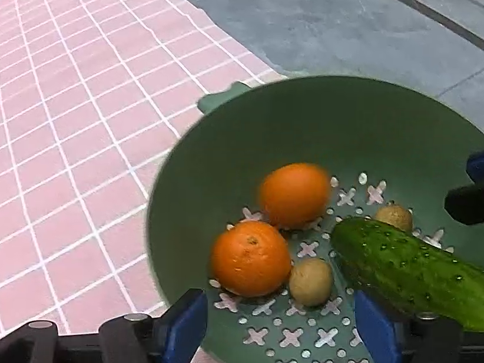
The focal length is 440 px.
Tell me how far into the scene the green colander sits, measured from the camera.
1) 8.0 centimeters
2) 4.3 centimeters
3) 15.1 centimeters
4) 28.5 centimeters
4)
Does the yellow fruit at <309, 282> stretch wider than 4 centimeters?
1) Yes
2) No
2)
